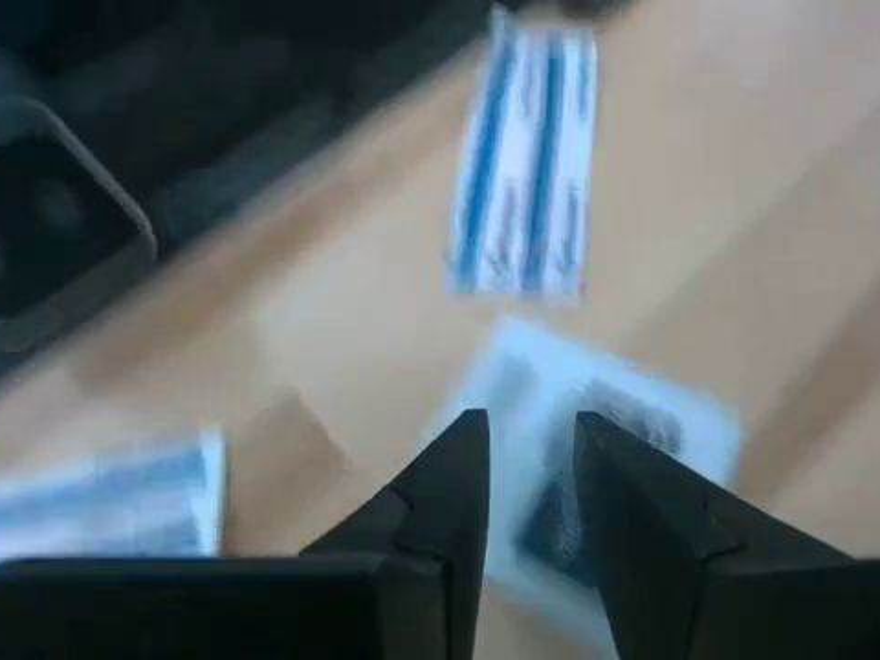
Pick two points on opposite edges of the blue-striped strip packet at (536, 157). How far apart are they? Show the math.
Actual size: about 3.4 cm
Edges: (465, 151), (589, 163)
Apparent size = sqrt((589 - 465)^2 + (163 - 151)^2) = 125 px
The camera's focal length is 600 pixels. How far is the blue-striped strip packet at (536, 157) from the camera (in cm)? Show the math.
Distance from the camera = focal length * actual size / apparent size = 600 * 3.4 / 125 = 16.3 cm
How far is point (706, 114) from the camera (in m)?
0.16
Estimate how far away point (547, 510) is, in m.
0.12
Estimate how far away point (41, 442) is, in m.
0.14
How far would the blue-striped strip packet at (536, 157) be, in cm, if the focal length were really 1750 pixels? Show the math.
Distance from the camera = focal length * actual size / apparent size = 1750 * 3.4 / 125 = 47.6 cm
